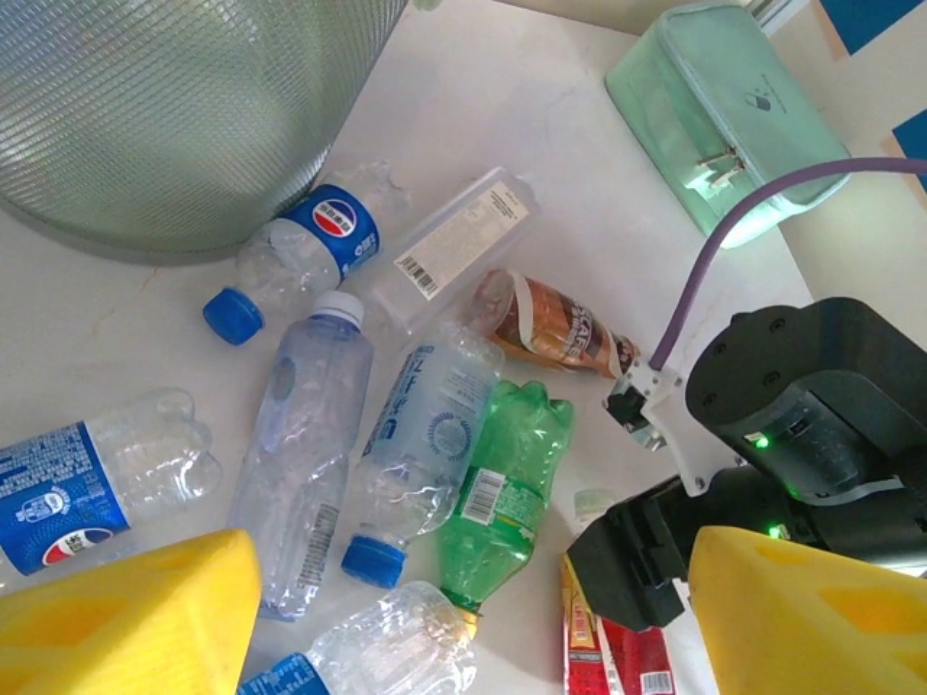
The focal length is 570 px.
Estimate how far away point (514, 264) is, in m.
0.48
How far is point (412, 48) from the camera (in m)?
0.52
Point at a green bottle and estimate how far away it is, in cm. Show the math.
Position in the image: (487, 536)
Edges: (459, 608), (545, 389)
Size in the image = sqrt((545 - 459)**2 + (608 - 389)**2) = 235 px
Physical size ~ 14.0 cm
Distance from the camera = focal length * physical size / size in the image = 570 * 14.0 / 235 = 34.0 cm
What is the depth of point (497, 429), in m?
0.36
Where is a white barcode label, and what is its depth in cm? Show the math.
Position in the image: (487, 485)
Edges: (475, 520), (492, 472)
Size in the image = sqrt((492 - 475)**2 + (520 - 472)**2) = 51 px
Physical size ~ 2.9 cm
Distance from the camera = focal length * physical size / size in the image = 570 * 2.9 / 51 = 32.4 cm
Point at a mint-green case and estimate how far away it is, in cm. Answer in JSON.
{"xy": [703, 90], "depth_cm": 56.3}
